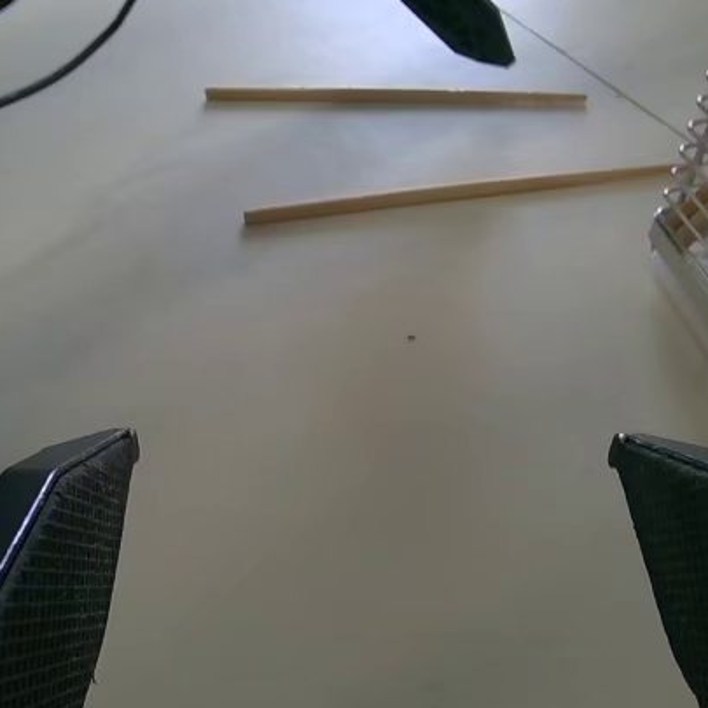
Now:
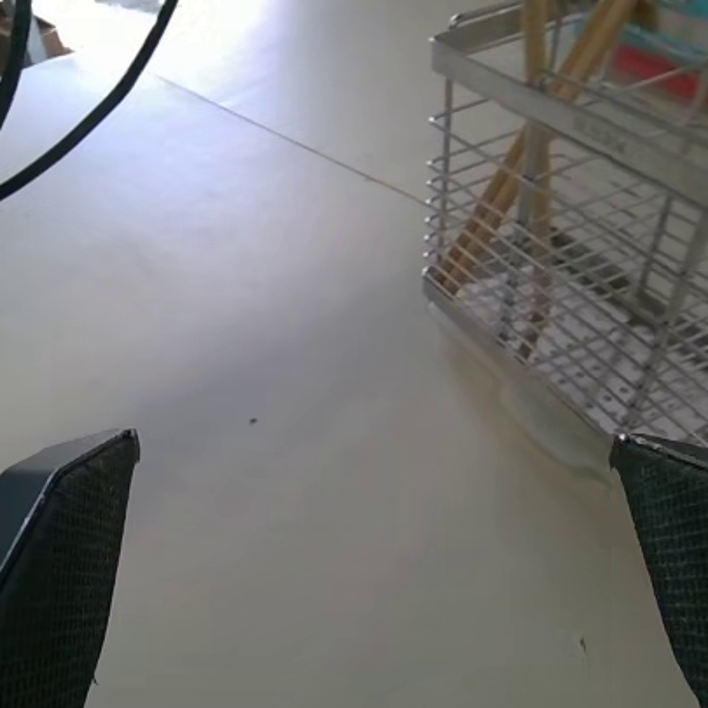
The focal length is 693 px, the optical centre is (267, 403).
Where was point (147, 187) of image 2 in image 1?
[363, 65]
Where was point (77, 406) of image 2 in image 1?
[234, 282]
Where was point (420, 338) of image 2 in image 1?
[630, 290]
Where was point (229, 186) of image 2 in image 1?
[454, 77]
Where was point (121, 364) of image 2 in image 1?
[289, 249]
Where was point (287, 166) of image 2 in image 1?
[526, 65]
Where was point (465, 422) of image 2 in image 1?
[657, 398]
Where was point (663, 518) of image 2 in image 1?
on the gripper
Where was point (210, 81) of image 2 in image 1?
out of view
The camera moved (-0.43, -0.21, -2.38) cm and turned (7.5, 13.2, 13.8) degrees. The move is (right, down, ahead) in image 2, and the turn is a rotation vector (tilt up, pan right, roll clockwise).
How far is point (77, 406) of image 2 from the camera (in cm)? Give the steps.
Match in image 1: (234, 282)
Lens distortion: small
Corrected for the turn = (234, 282) rotated by (-7.5, -13.2, -13.8) degrees = (54, 402)
Parallax in x = 54 − 77 = -23 px
Pixels from centre = 54 − 267 = -213 px
Depth = (focal length × move right − pixels from centre × move ahead) / parallax = (693 × (-0.43) − (-213) × (-2.38)) / (-23) = (-297.99 − 506.94) / (-23) = -804.93 / (-23) = 35.0 cm
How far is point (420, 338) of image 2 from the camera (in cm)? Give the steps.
Match in image 1: (630, 290)
Lens distortion: small
Corrected for the turn = (630, 290) rotated by (-7.5, -13.2, -13.8) degrees = (420, 330)
Parallax in y = 330 − 338 = -8 px, too small to triangulate
Depth ≈ 36.5 cm
